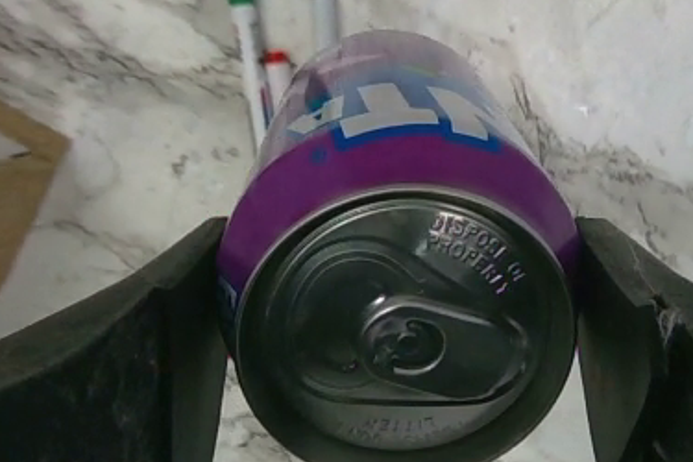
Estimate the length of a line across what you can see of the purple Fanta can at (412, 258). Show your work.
True size ≈ 5.8 cm
Edges: (220, 251), (571, 264)
Apparent size = sqrt((571 - 220)^2 + (264 - 251)^2) = 351 px
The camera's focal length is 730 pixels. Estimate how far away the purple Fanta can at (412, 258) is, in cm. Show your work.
Distance from the camera = focal length * true size / apparent size = 730 * 5.8 / 351 = 12.1 cm
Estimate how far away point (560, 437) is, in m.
0.340
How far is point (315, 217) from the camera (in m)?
0.110
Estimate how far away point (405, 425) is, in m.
0.120
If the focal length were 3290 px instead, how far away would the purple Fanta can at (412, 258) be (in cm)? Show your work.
Distance from the camera = focal length * true size / apparent size = 3290 * 5.8 / 351 = 54.4 cm
